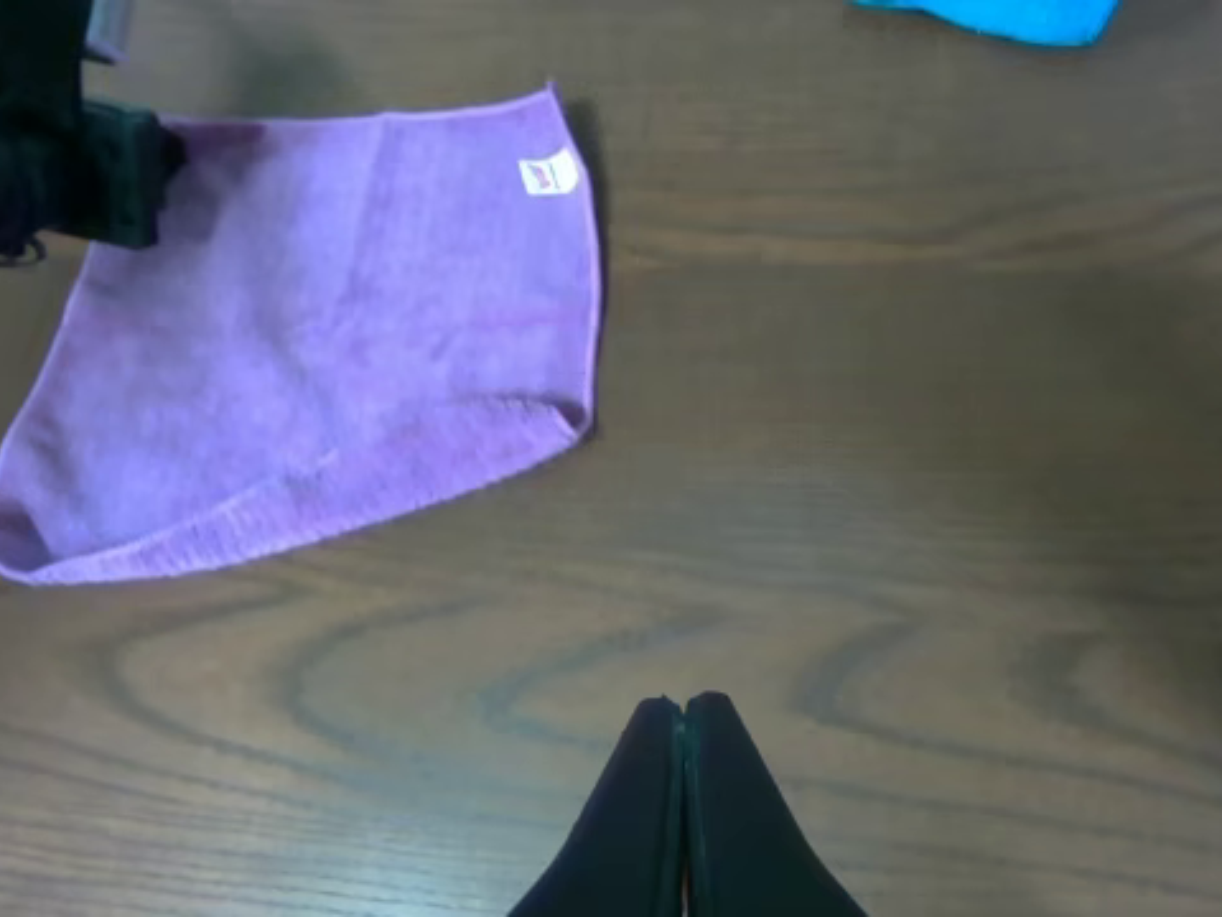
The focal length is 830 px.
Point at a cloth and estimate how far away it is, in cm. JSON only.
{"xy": [319, 365], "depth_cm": 43.4}
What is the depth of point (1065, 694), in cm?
33.6
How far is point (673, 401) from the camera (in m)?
0.41
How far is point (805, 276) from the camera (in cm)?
42.3
